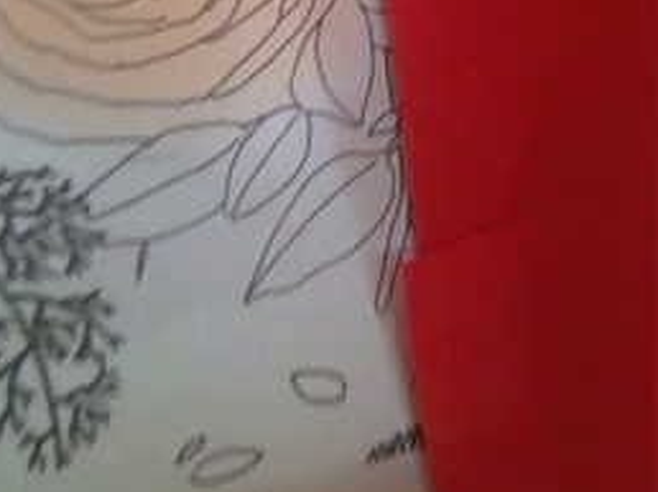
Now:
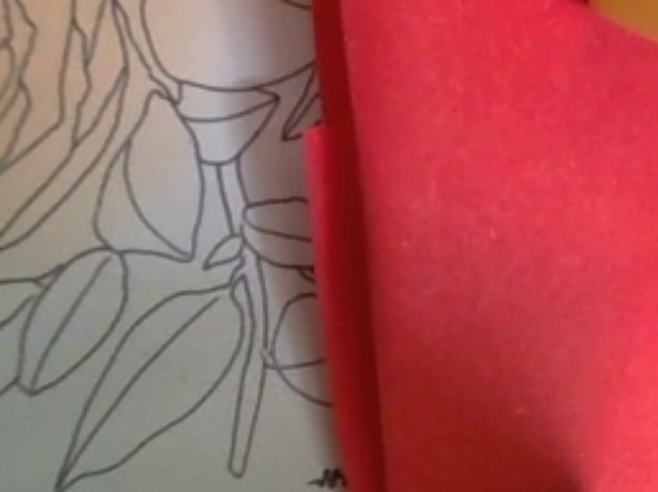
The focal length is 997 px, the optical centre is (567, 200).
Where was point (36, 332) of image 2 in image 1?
[240, 168]
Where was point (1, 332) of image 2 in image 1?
[214, 164]
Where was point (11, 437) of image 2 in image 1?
[215, 251]
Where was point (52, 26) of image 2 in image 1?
out of view
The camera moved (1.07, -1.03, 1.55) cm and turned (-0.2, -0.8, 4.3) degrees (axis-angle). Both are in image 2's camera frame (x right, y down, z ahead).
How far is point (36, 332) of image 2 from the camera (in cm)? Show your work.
Same point in image 1: (240, 168)
Lens distortion: small
With the camera's turn undone = (240, 168) rotated by (0.2, 0.8, -4.3) degrees = (254, 189)
Shift in x = 254 − 36 = 218 px
Pixels from centre = 254 − 567 = -313 px
Depth = (focal length × move right − pixels from centre × move ahead) ÷ shift = (997 × 1.07 − (-313) × 1.55) ÷ 218 = (1066.79 − (-485.15)) ÷ 218 = 1551.94 ÷ 218 = 7.1 cm
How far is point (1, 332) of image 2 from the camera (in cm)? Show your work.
Same point in image 1: (214, 164)
Lens distortion: too large to triangulate
Depth ≈ 6.9 cm
